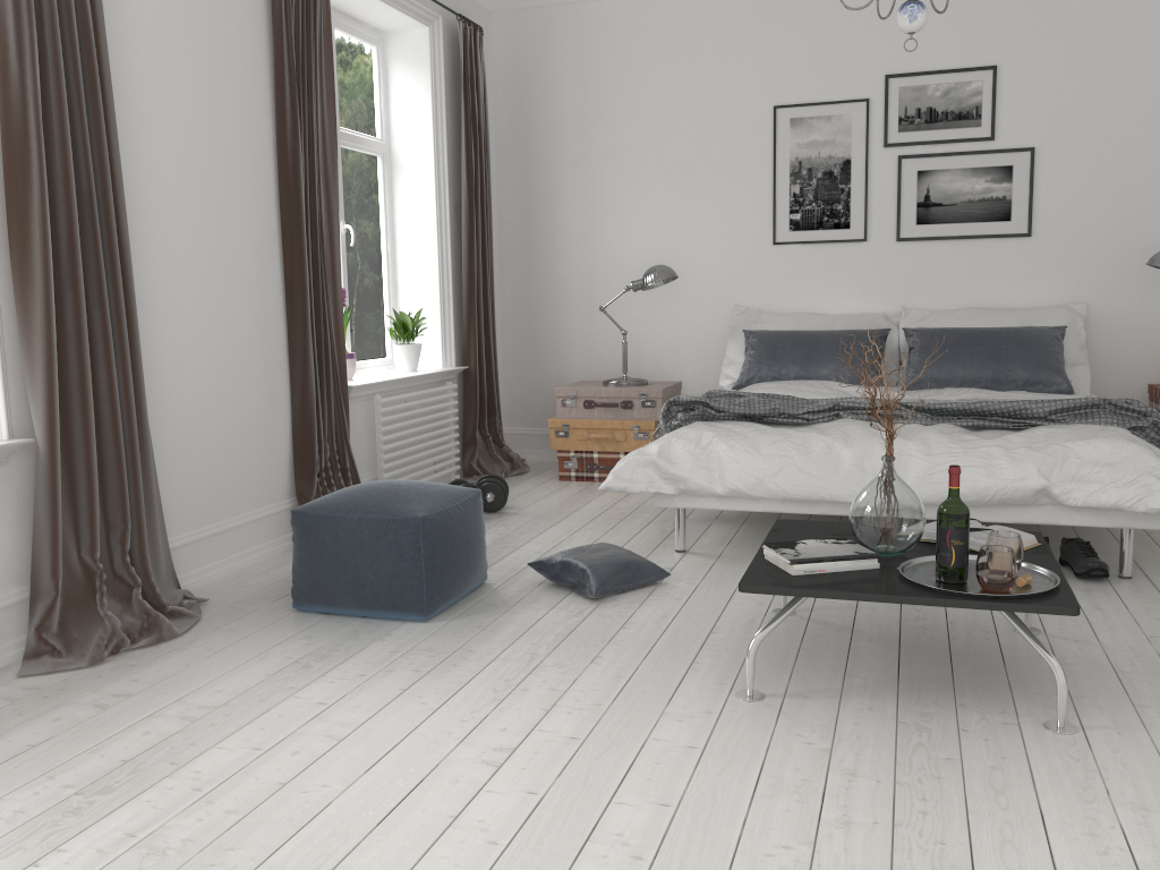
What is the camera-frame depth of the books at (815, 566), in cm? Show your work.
Edge pixels: (764, 558), (879, 565)
True size across the line of sight ~ 32.4 cm
Apparent size = sqrt((879 - 764)**2 + (565 - 558)**2) = 115 px
Focal length ~ 1000 px
Distance = focal length * true size / apparent size = 1000 * 32.4 / 115 = 281.7 cm
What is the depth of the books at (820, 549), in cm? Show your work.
Edge pixels: (767, 557), (870, 550)
True size across the line of sight ~ 29.2 cm
Apparent size = sqrt((870 - 767)**2 + (557 - 550)**2) = 103 px
Distance = focal length * true size / apparent size = 1000 * 29.2 / 103 = 283.5 cm
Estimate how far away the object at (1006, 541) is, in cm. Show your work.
Edge pixels: (990, 531), (1023, 558)
True size across the line of sight ~ 11.6 cm
Apparent size = sqrt((1023 - 990)**2 + (558 - 531)**2) = 43 px
Distance = focal length * true size / apparent size = 1000 * 11.6 / 43 = 269.8 cm
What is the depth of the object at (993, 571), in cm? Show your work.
Edge pixels: (997, 544), (997, 593)
True size across the line of sight ~ 12.3 cm
Apparent size = 593 - 544 = 49 px
Distance = focal length * true size / apparent size = 1000 * 12.3 / 49 = 251.0 cm
